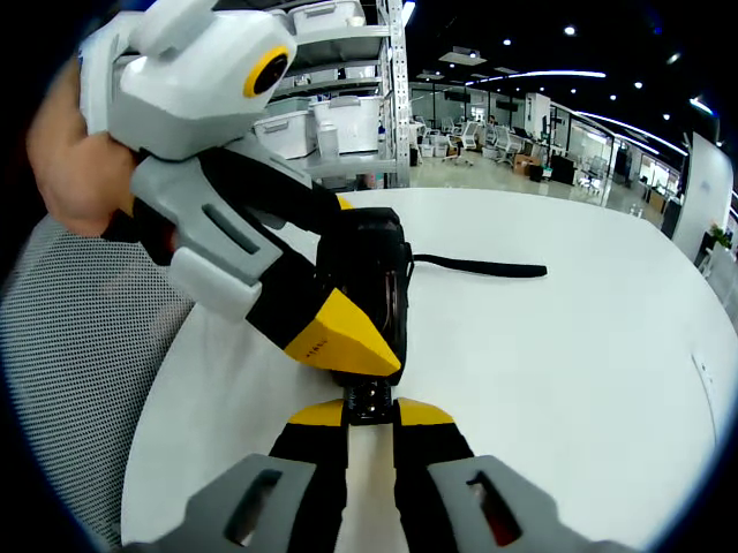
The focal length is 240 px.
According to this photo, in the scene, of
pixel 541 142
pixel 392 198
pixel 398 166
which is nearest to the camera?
pixel 392 198

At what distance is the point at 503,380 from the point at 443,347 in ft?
0.150

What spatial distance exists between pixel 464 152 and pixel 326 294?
515.1 centimetres

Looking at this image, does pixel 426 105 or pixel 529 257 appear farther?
pixel 426 105

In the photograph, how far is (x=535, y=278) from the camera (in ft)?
0.654

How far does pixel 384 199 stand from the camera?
1.204ft

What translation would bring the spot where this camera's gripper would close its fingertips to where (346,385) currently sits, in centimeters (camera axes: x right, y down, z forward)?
(-1.9, -0.6, 0.1)

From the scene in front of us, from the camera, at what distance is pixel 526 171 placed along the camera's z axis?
3.296 meters

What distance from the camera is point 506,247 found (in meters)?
0.243

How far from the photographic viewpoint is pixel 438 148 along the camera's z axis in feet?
12.201

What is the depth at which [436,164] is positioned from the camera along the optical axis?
3665mm

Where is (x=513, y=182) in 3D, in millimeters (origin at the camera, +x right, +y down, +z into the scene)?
(2110, -1525, 3021)

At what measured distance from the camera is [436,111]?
4.390m

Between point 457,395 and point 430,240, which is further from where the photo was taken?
point 430,240

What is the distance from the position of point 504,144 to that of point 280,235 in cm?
498.5

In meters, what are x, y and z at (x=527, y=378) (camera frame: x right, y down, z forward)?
(0.097, 0.060, 0.124)

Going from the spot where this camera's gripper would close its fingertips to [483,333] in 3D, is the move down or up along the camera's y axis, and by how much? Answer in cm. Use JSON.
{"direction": "up", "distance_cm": 2.7}

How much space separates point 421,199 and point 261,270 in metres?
0.329

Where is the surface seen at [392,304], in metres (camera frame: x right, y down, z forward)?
(0.009, 0.009, 0.109)

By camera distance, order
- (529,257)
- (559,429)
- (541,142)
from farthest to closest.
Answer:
(541,142)
(529,257)
(559,429)

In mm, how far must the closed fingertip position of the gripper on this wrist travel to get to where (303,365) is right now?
54

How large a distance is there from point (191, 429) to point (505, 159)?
506.0 centimetres

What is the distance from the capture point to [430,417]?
0.271ft

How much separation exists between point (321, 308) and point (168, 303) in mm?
229

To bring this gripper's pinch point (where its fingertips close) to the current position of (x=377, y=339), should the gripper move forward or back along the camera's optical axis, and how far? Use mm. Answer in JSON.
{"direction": "back", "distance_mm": 28}

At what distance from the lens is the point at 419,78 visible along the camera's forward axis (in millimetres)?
4065

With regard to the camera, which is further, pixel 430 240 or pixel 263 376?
pixel 430 240
